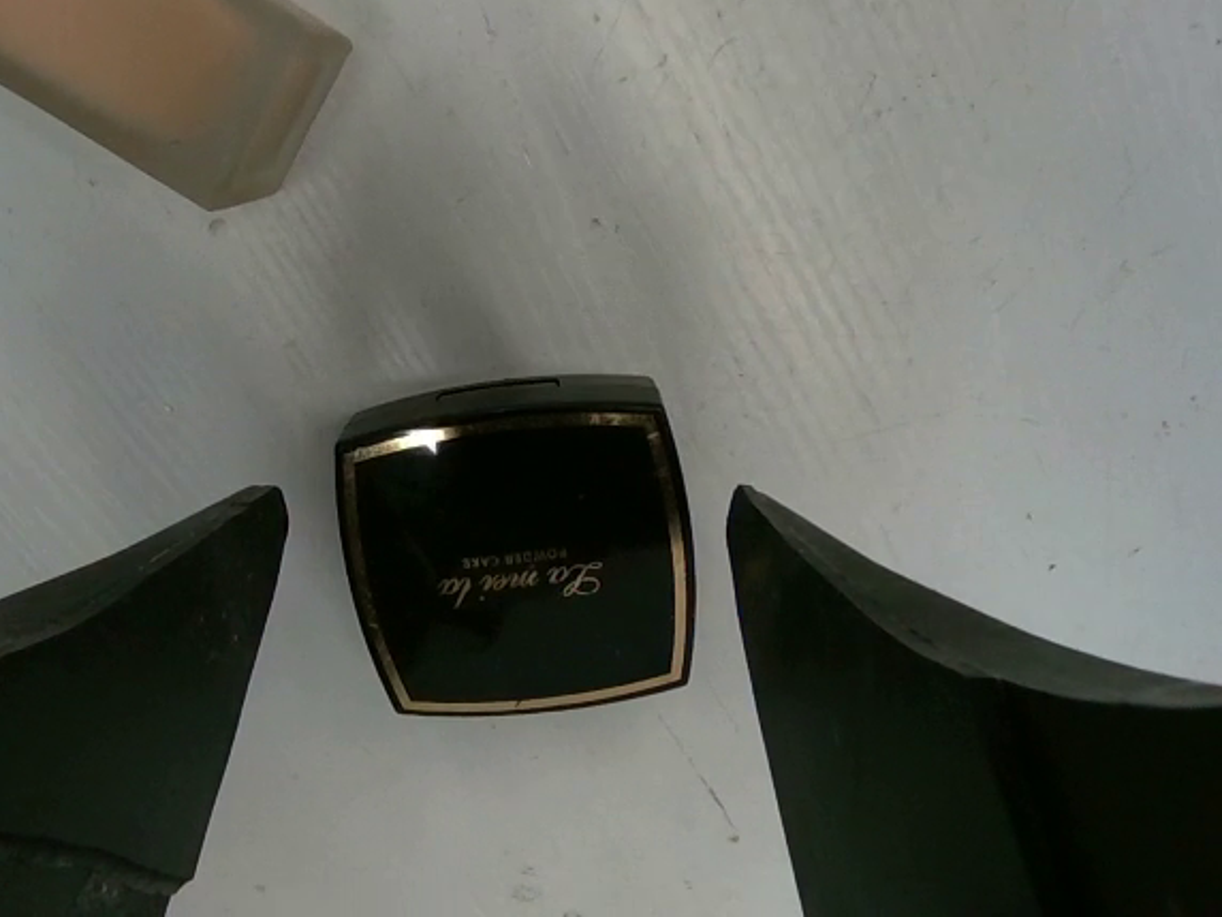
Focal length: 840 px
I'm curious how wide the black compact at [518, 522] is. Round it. 7 cm wide.
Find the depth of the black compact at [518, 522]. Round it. Roughly 16 cm.
